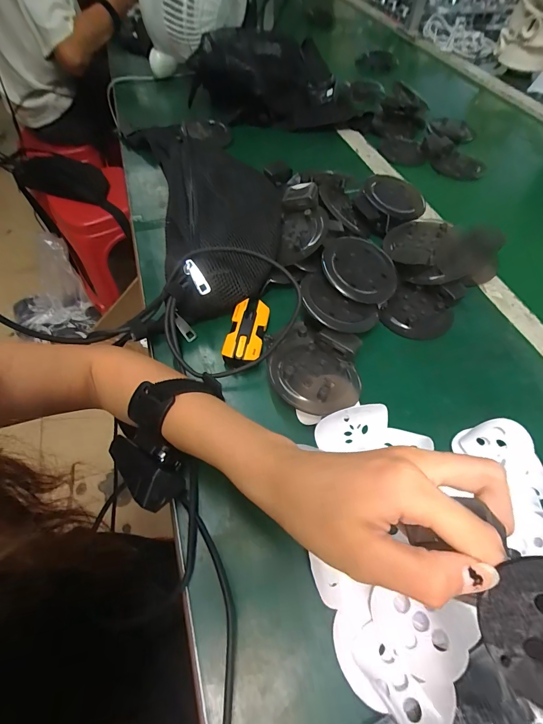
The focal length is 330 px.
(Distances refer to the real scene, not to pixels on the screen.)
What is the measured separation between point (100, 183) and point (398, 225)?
1.041 meters

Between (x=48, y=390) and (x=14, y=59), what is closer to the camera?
(x=48, y=390)

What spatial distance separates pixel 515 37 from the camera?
73.7cm

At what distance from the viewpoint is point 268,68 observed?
0.579 m

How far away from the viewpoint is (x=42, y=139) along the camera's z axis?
4.019 feet

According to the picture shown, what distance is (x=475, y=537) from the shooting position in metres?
0.141

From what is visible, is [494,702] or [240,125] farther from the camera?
[240,125]

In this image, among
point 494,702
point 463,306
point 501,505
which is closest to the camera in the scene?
point 501,505

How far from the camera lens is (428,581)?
13.1cm

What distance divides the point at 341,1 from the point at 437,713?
187.6cm

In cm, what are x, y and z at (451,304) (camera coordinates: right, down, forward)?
(20.9, -6.7, 38.5)

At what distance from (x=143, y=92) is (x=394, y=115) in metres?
0.558

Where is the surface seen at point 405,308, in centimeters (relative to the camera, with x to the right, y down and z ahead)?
(15.4, -6.1, 38.1)

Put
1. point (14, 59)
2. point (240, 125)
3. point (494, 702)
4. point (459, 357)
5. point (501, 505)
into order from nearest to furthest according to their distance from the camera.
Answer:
point (501, 505), point (494, 702), point (459, 357), point (240, 125), point (14, 59)

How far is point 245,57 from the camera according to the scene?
0.571m

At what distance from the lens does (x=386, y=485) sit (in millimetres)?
150

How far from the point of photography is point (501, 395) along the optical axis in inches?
12.92

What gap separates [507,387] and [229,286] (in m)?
0.301

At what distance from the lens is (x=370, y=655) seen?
21.9cm

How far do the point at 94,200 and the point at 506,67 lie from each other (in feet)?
3.833

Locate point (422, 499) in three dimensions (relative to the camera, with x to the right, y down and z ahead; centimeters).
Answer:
(6.7, 6.1, 14.6)

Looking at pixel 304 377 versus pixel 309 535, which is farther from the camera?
pixel 304 377

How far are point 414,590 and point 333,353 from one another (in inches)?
8.67
